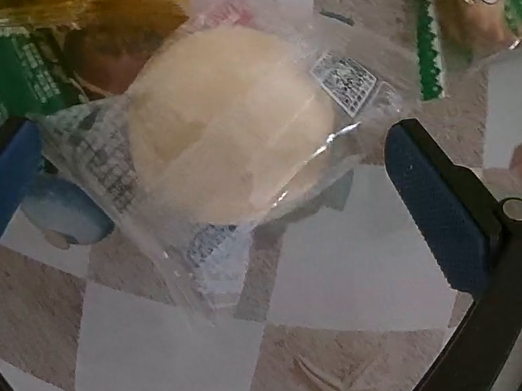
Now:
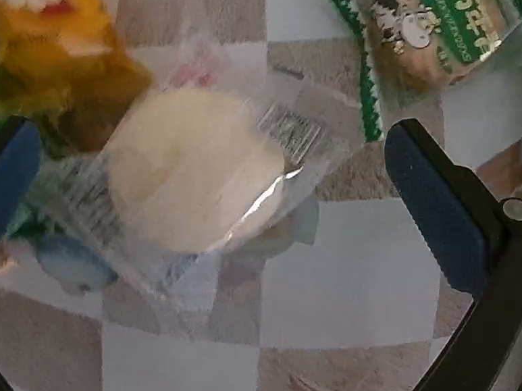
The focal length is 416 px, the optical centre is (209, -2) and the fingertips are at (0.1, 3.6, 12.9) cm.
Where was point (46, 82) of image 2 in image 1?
out of view
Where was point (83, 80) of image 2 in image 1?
out of view
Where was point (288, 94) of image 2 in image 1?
[338, 41]
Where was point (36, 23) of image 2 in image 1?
out of view
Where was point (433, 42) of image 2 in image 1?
[501, 0]
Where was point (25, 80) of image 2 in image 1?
out of view
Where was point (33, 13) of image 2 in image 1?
out of view
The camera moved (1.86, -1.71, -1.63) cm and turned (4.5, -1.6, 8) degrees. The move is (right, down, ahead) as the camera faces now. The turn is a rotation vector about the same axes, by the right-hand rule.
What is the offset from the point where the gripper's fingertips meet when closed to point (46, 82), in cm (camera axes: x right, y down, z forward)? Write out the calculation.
In image 1: out of view, so can't triangulate
Depth ≈ 14.6 cm
Right of the camera ≈ -6.1 cm
Down from the camera ≈ 3.2 cm
From the fingertips = (right, down, depth) - fingertips = (-6.1, 3.2, 14.6) - (0.1, 3.6, 12.9) = (-6.2, -0.4, 1.7) cm
Is that point where the fingertips would close? no
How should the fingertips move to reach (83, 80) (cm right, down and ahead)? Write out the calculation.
In image 1: out of view, so can't triangulate
Depth ≈ 15.2 cm
Right of the camera ≈ -4.8 cm
Down from the camera ≈ 3.1 cm
From the fingertips = (right, down, depth) - fingertips = (-4.8, 3.1, 15.2) - (0.1, 3.6, 12.9) = (-4.9, -0.5, 2.3) cm
Is that point where the fingertips would close? no
